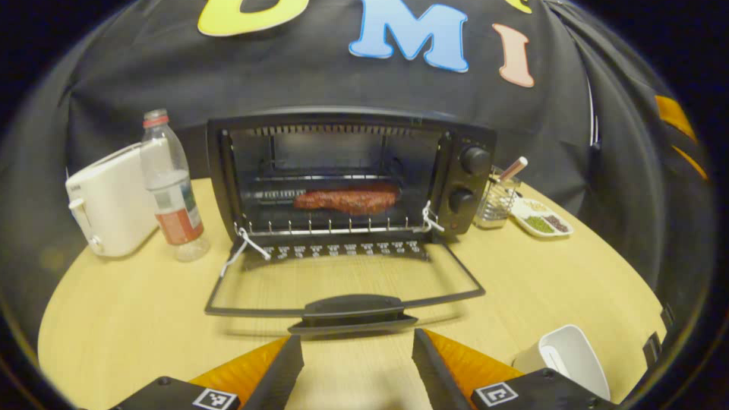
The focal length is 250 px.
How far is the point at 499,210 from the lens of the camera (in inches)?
16.30

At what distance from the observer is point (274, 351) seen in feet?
0.346

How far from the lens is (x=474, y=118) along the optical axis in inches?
25.94

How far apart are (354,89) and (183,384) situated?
660 mm

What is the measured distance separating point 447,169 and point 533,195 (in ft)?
1.698

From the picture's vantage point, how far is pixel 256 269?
0.931 ft

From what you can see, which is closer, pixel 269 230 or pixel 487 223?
pixel 269 230

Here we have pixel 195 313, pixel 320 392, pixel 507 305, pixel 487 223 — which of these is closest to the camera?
pixel 320 392

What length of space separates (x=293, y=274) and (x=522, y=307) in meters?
0.306

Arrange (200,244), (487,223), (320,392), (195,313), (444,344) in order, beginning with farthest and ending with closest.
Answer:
1. (487,223)
2. (200,244)
3. (195,313)
4. (320,392)
5. (444,344)

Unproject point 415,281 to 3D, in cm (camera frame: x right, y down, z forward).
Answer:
(6.6, 10.7, 28.5)

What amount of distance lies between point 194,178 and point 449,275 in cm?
66.0

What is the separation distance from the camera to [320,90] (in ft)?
1.770

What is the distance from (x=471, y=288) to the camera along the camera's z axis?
0.895 ft

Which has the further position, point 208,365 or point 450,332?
point 450,332

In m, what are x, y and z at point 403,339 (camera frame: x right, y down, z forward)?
(0.041, 0.150, 0.204)

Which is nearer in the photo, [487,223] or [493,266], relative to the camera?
[493,266]

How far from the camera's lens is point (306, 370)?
16.3 centimetres

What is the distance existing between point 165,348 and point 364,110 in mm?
366

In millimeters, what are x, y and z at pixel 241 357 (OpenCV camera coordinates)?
(-64, 90, 92)

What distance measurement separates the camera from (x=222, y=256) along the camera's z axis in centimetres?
30.3

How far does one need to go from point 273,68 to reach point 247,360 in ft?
2.076

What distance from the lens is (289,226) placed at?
0.319 metres
